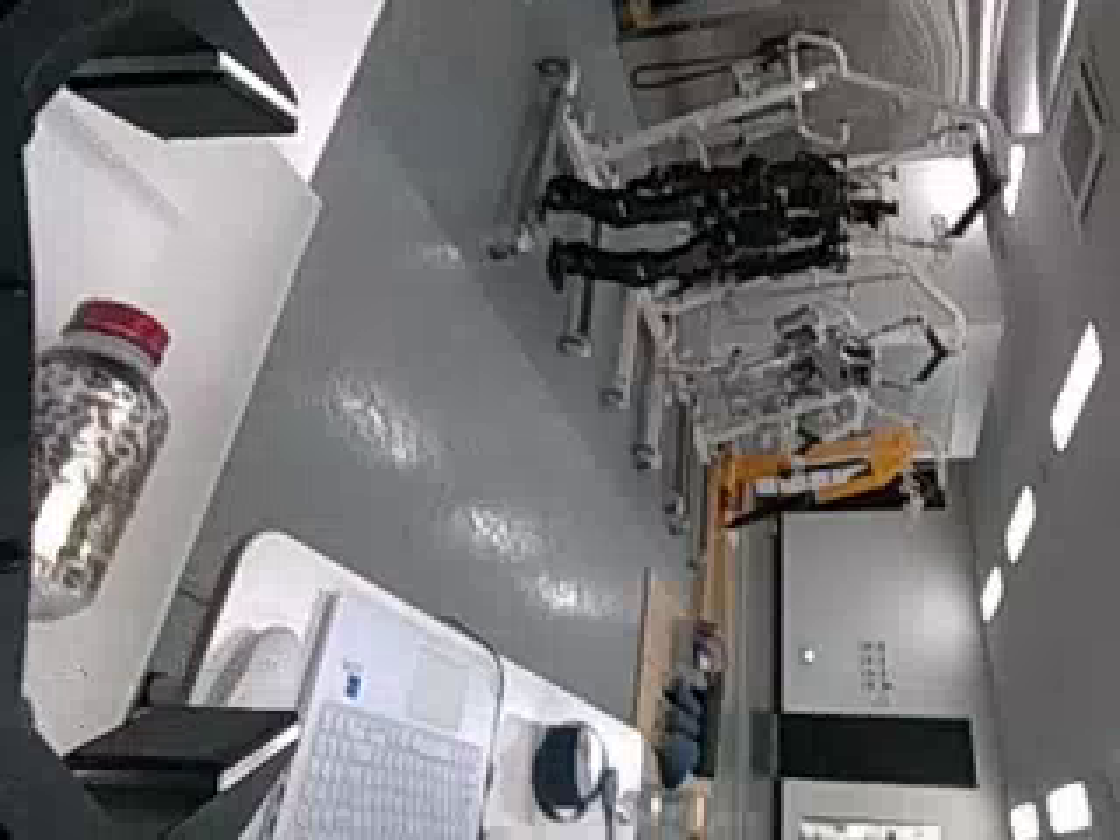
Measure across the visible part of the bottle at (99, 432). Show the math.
Real size ≈ 12.8 cm
Edges: (93, 598), (104, 301)
Apparent size = √((104 − 93)² + (598 − 301)²) = 297 px
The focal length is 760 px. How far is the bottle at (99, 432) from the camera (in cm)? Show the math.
Distance from the camera = focal length × real size / apparent size = 760 × 12.8 / 297 = 32.8 cm
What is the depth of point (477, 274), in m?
2.589
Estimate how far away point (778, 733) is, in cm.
821.4
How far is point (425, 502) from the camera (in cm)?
218.9
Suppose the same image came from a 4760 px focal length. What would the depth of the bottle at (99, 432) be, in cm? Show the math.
Distance from the camera = focal length × real size / apparent size = 4760 × 12.8 / 297 = 205.1 cm
